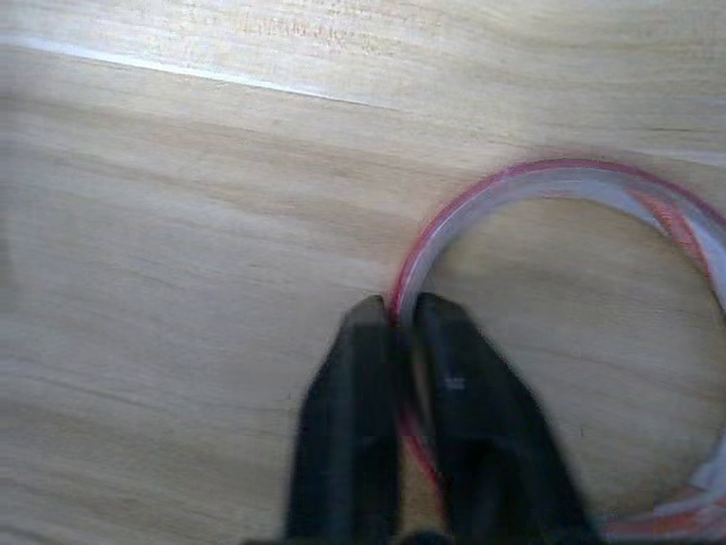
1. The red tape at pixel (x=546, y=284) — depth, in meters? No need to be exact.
approximately 0.10 m
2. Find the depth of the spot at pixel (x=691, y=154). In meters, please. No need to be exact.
approximately 0.10 m
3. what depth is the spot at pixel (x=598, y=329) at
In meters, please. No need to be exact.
approximately 0.10 m
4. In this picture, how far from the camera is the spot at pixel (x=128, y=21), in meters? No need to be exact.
approximately 0.12 m
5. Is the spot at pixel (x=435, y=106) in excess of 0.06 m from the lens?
yep
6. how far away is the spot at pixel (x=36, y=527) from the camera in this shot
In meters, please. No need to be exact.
approximately 0.12 m
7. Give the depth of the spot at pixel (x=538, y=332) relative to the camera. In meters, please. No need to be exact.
approximately 0.10 m
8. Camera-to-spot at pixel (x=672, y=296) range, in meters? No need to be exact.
approximately 0.10 m
